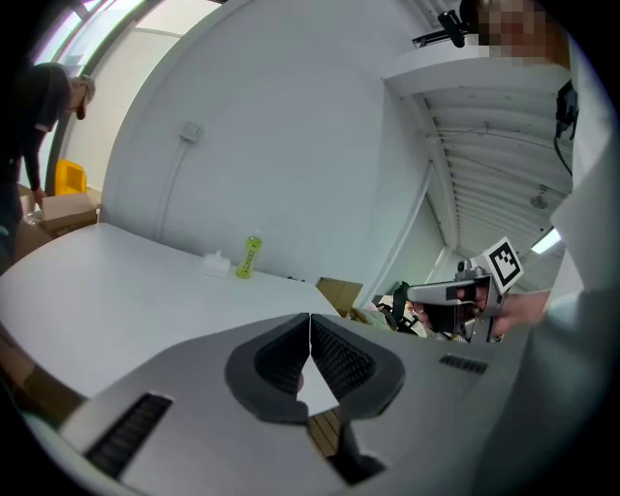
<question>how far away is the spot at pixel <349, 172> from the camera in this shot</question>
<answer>From the lens, the spot at pixel <349, 172> is about 0.876m away.</answer>
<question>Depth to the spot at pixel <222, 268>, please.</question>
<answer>The spot at pixel <222, 268> lies at roughly 0.493m from the camera.</answer>
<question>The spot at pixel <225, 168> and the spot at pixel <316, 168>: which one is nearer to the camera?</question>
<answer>In the depth comparison of the spot at pixel <225, 168> and the spot at pixel <316, 168>, the closer one is the spot at pixel <225, 168>.</answer>
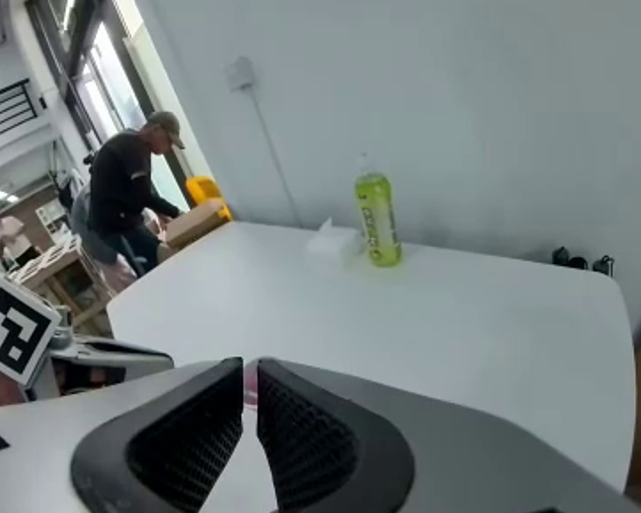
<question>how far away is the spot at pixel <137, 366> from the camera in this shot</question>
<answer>From the lens, the spot at pixel <137, 366> is about 0.209m away.</answer>
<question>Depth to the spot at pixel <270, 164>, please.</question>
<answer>The spot at pixel <270, 164> lies at roughly 0.843m from the camera.</answer>
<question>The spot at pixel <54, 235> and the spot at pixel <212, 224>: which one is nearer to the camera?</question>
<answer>In the depth comparison of the spot at pixel <54, 235> and the spot at pixel <212, 224>, the closer one is the spot at pixel <212, 224>.</answer>
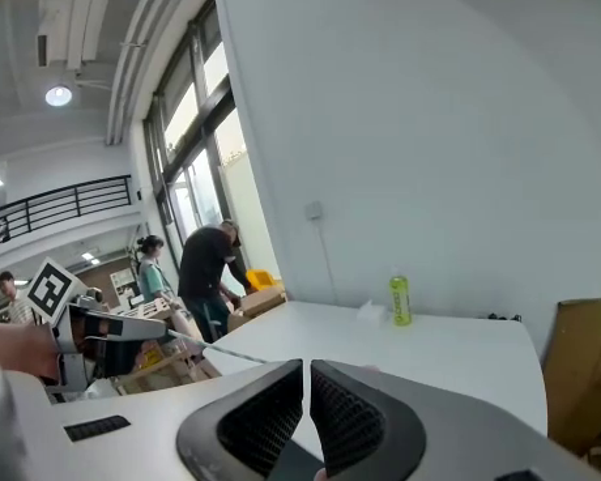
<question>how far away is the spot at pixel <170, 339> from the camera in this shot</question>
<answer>From the lens, the spot at pixel <170, 339> is about 1.058m away.</answer>
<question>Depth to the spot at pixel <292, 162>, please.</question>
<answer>The spot at pixel <292, 162> lies at roughly 1.039m from the camera.</answer>
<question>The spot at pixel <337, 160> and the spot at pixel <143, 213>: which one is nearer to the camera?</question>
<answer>In the depth comparison of the spot at pixel <337, 160> and the spot at pixel <143, 213>, the closer one is the spot at pixel <337, 160>.</answer>
